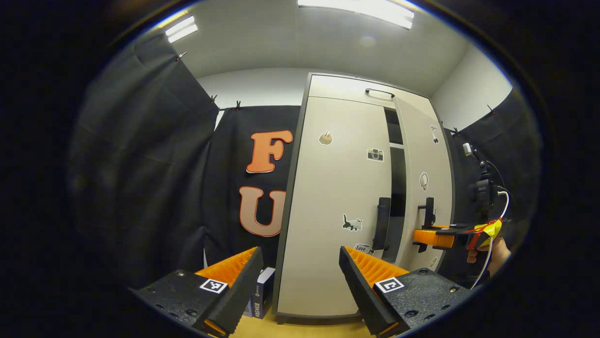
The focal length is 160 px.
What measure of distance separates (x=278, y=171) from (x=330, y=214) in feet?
1.887

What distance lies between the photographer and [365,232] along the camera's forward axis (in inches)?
13.22

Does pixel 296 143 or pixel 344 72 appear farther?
pixel 344 72

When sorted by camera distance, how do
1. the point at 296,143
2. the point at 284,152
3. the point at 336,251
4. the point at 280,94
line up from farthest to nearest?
1. the point at 280,94
2. the point at 284,152
3. the point at 296,143
4. the point at 336,251

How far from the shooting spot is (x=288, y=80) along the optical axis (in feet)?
5.407

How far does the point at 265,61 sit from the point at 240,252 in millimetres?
2468

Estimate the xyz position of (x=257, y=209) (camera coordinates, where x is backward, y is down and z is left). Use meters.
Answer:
(-0.852, 0.267, 0.248)

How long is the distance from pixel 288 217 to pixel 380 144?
336mm

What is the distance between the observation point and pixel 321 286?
30.5 centimetres

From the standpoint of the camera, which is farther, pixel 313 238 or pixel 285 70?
pixel 285 70

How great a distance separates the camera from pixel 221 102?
5.284 ft

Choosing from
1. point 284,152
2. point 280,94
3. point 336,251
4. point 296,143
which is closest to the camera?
point 336,251

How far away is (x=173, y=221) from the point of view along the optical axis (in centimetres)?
55.6

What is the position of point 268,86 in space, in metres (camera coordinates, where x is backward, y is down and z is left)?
(-1.630, -1.136, 0.384)

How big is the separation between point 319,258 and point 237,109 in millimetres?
1184

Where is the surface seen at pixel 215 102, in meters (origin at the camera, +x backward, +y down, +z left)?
(-0.936, -0.563, 0.626)

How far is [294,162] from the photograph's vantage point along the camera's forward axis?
392 millimetres

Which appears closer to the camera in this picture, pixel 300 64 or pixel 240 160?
pixel 240 160

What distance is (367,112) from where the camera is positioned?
0.440 m

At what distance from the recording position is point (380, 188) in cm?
36.1

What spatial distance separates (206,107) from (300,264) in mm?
1056

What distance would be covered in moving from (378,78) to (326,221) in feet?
7.462

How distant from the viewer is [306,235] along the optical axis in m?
0.344
